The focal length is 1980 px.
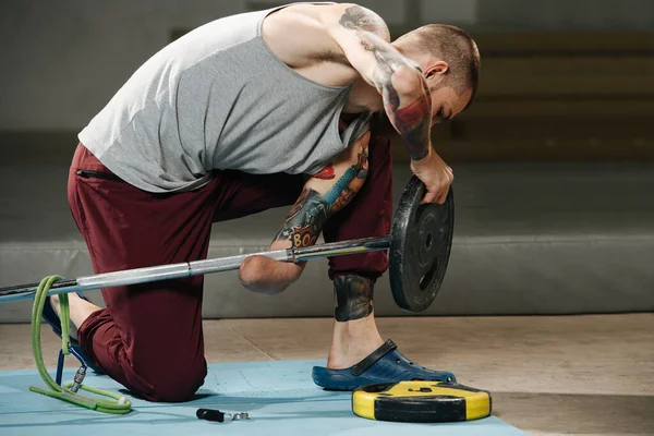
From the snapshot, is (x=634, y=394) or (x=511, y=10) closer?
(x=634, y=394)

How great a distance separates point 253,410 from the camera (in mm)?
4613

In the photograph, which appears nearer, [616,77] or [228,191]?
[228,191]

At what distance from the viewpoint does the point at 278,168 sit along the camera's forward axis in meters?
4.86

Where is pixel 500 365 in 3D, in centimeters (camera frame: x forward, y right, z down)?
(582, 51, 43)

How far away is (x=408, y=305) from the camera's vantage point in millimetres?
4590

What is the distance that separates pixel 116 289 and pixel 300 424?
82 centimetres

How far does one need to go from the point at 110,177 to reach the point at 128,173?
0.09m

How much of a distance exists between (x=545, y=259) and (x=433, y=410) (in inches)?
154

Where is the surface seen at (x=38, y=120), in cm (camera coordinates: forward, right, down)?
(835, -121, -41)

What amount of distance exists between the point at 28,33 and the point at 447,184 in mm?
3977

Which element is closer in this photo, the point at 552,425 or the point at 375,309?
the point at 552,425

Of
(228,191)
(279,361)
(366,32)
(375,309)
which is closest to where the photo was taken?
(366,32)

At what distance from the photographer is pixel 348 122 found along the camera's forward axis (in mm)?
4937

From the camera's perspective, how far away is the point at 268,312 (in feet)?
26.4

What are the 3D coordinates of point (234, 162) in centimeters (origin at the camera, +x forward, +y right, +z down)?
(488, -23, -14)

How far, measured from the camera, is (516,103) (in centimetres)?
854

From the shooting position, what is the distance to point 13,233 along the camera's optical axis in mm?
8211

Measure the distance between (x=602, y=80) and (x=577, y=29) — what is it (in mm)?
242

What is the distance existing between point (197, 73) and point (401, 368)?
3.05ft

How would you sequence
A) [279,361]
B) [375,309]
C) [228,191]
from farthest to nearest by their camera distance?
[375,309] → [279,361] → [228,191]

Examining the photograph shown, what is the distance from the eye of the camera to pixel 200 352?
16.3 feet

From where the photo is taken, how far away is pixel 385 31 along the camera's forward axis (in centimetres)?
436
